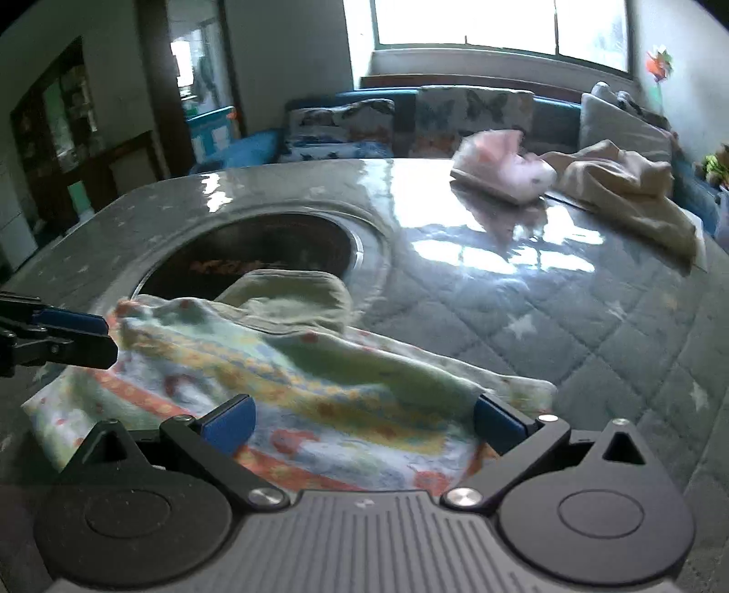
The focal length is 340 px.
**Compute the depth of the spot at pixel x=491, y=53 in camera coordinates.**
Roughly 172.0 centimeters.

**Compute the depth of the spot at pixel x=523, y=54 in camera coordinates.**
Roughly 166.5 centimeters.

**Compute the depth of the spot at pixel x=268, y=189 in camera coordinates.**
Roughly 46.5 centimeters.

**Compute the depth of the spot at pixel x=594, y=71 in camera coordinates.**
Roughly 154.7 centimeters.

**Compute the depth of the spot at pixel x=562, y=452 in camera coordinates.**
Roughly 7.0 centimeters.

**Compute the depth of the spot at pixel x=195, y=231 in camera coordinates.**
Roughly 38.5 centimeters.

